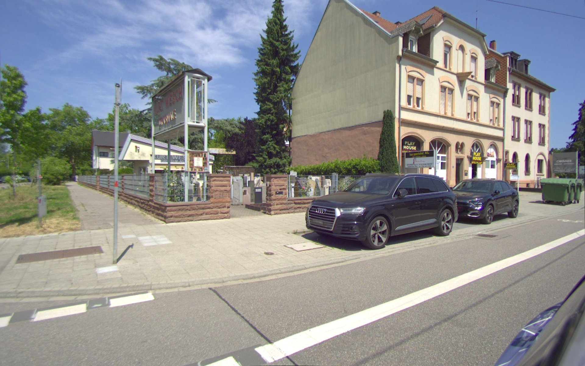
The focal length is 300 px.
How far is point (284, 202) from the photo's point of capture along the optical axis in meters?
11.1

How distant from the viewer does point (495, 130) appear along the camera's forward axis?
89.5ft

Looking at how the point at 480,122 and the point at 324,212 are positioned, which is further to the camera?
the point at 480,122

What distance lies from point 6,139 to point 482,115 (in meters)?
32.4

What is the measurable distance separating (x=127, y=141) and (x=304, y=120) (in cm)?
1496

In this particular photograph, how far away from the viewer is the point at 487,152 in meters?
26.5

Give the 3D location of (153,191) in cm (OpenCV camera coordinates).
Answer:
(-443, 36, 993)

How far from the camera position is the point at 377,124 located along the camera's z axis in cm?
2104

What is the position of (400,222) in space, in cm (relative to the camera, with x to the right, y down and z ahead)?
(264, 98, 715)

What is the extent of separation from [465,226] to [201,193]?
28.3ft

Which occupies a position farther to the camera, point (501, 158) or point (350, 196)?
point (501, 158)

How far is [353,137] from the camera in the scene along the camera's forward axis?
2294 cm

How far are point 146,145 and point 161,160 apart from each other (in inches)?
62.4

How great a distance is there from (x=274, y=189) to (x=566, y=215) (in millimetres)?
12342

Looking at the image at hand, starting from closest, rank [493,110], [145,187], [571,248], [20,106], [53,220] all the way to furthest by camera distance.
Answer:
[571,248] < [53,220] < [145,187] < [20,106] < [493,110]

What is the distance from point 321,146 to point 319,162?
1.36m

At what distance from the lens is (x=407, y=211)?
7.36 meters

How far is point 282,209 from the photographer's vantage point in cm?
1108

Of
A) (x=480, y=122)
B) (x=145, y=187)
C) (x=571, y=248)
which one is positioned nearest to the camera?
(x=571, y=248)

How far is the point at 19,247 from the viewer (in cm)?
596

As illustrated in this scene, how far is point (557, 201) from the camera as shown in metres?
17.9

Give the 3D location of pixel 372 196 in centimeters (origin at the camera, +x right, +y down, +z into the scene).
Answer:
(195, 38, 703)

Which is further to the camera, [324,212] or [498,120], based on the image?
[498,120]
